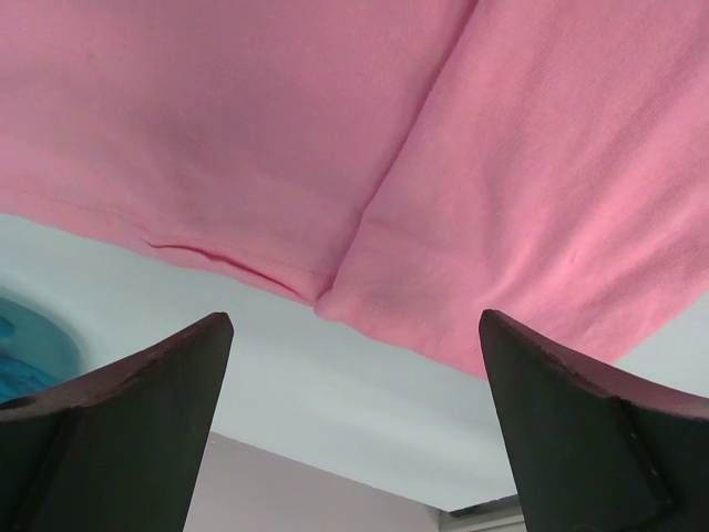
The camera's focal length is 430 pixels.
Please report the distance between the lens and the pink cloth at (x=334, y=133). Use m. 0.146 meters
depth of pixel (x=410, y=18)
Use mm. 116 millimeters
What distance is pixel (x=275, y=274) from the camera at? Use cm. 20.4 centimeters
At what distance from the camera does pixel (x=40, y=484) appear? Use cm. 6.2 centimeters
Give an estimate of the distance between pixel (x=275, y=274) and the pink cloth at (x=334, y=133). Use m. 0.081 meters
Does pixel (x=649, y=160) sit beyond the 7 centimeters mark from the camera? Yes
